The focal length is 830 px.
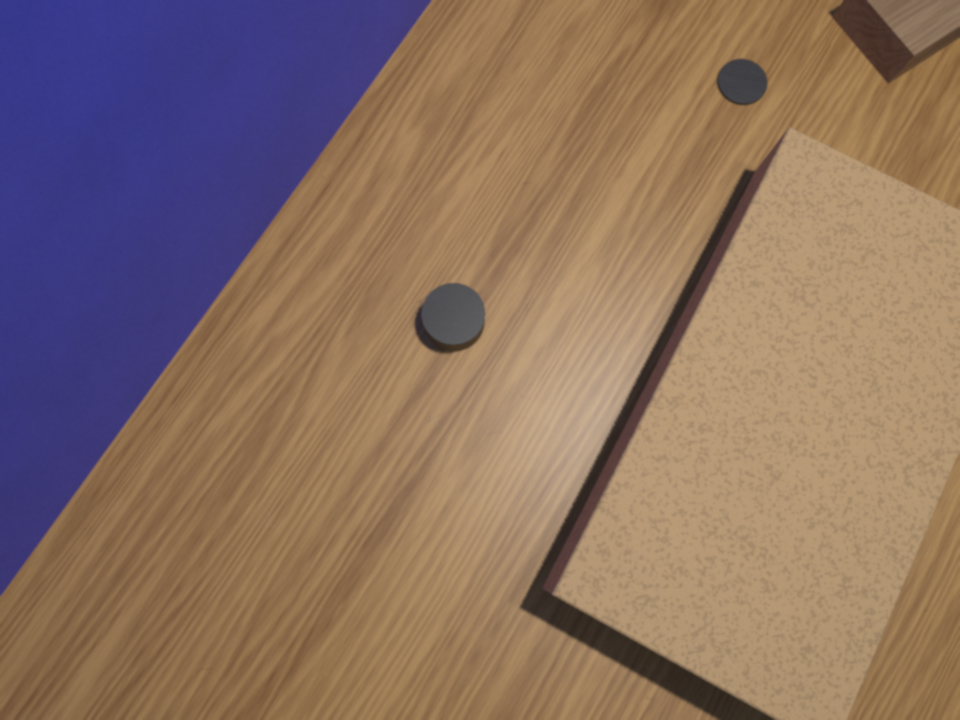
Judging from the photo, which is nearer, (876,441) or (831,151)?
(876,441)

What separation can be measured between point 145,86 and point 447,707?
0.275 metres

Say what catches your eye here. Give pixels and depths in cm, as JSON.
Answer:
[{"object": "coin", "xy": [742, 81], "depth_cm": 42.7}]

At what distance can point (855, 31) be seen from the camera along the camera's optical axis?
42.9 cm

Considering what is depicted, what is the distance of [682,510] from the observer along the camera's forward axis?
1.107ft

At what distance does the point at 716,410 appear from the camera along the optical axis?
1.136ft

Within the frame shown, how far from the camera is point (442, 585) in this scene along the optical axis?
375 millimetres

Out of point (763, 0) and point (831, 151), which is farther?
point (763, 0)

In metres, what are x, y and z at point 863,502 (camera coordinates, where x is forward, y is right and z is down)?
(0.339, 0.156, 0.058)

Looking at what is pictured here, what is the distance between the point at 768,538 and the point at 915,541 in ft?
0.195

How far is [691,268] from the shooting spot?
1.339 ft

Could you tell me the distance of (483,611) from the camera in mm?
373

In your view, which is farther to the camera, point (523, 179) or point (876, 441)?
point (523, 179)

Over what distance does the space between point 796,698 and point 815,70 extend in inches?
12.03

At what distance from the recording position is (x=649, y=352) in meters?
0.399

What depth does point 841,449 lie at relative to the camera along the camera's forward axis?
343 mm

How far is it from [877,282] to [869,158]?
96 mm

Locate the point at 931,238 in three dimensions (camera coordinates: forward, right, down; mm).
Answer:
(363, 197, -53)
